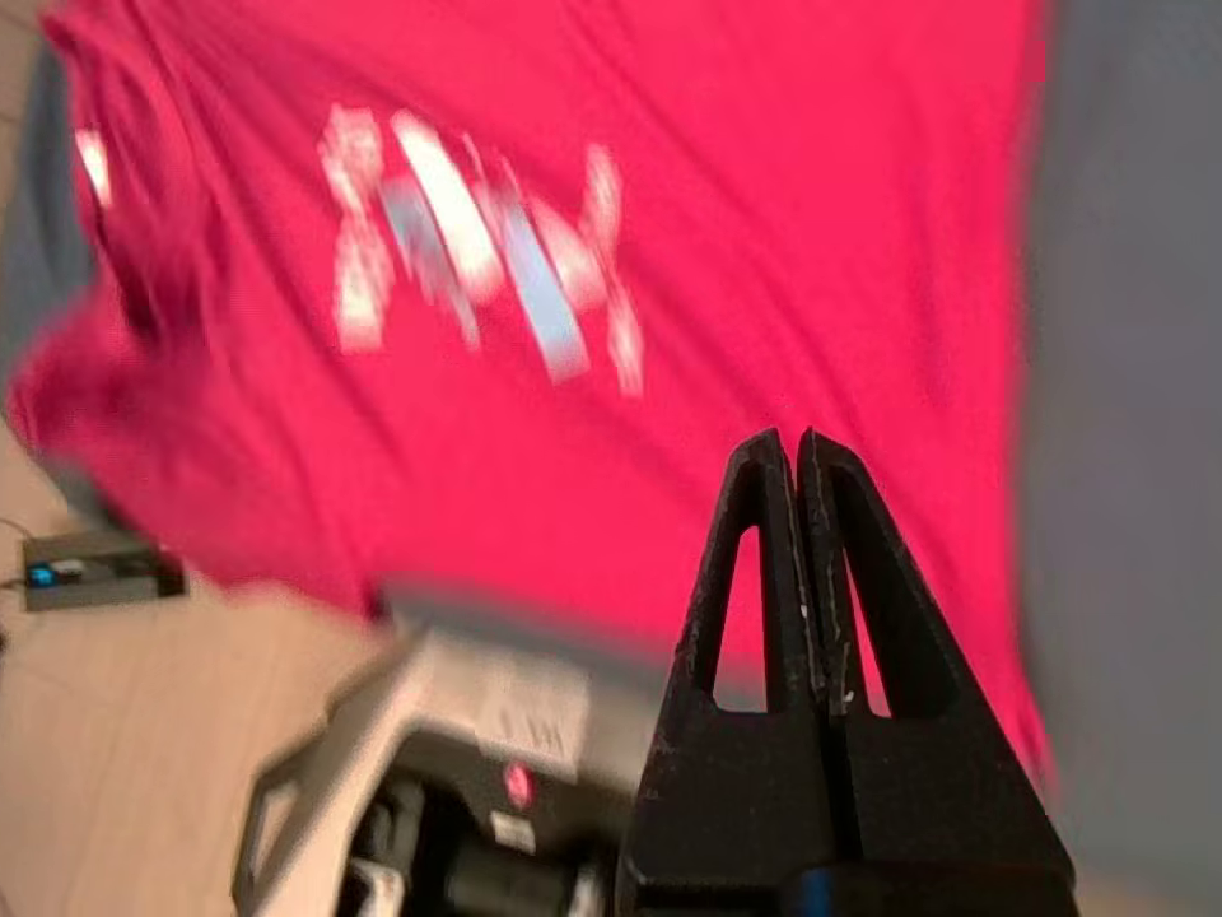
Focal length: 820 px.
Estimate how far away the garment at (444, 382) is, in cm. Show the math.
Physical size ~ 54.8 cm
Edge pixels: (13, 382), (1015, 382)
Size in the image = 1015 - 13 = 1002 px
Distance = focal length * physical size / size in the image = 820 * 54.8 / 1002 = 44.8 cm
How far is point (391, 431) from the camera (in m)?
0.438
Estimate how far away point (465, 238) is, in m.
0.424
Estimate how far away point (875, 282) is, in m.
0.396
